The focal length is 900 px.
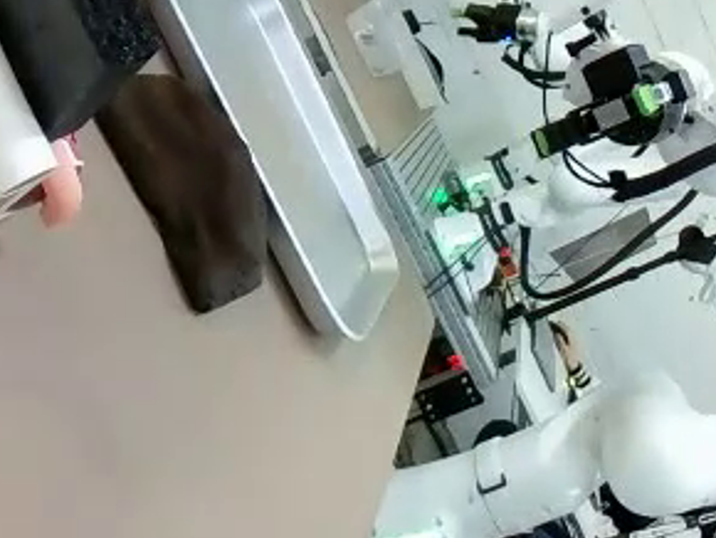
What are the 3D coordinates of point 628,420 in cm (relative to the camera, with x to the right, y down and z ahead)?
(29.5, 16.5, 93.8)

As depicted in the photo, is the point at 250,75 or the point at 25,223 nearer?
the point at 25,223

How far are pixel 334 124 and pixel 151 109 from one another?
0.388 metres

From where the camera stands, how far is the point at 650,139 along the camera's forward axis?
812 mm

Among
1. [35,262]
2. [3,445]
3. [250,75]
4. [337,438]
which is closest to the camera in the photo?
[3,445]

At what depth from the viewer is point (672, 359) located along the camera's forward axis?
3826 mm

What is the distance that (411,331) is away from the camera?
999 millimetres

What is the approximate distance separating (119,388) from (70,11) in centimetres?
23.8

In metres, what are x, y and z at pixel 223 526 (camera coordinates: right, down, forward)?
(-0.075, 0.144, 0.483)

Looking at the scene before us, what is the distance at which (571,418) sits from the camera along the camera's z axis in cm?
100.6

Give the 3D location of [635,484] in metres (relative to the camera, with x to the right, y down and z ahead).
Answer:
(0.294, 0.227, 0.897)

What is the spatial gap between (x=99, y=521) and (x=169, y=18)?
1.347 feet

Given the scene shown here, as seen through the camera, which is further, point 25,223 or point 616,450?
point 616,450

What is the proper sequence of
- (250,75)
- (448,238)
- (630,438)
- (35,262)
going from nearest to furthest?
(35,262) → (250,75) → (630,438) → (448,238)

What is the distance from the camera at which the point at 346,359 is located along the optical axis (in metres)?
0.777

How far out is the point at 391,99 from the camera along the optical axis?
2440 mm

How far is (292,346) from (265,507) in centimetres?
16.3

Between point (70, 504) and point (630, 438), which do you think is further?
point (630, 438)

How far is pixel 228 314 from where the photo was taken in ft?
1.956

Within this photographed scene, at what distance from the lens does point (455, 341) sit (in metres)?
2.135

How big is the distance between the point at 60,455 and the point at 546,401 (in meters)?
2.193

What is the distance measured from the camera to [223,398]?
0.546 m

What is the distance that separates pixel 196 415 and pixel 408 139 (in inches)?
77.74
